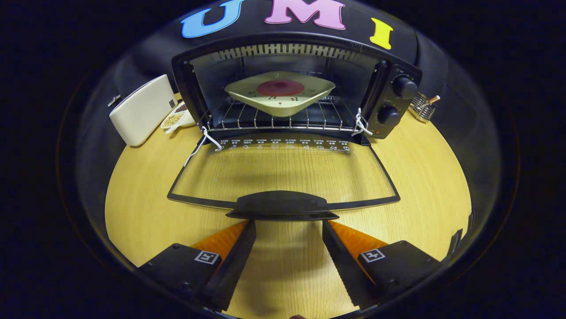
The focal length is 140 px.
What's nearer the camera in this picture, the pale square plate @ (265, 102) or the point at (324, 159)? The pale square plate @ (265, 102)
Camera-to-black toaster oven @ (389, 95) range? Roughly 13 centimetres
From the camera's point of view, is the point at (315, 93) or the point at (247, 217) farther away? The point at (315, 93)
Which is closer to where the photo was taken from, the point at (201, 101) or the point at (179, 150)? The point at (201, 101)
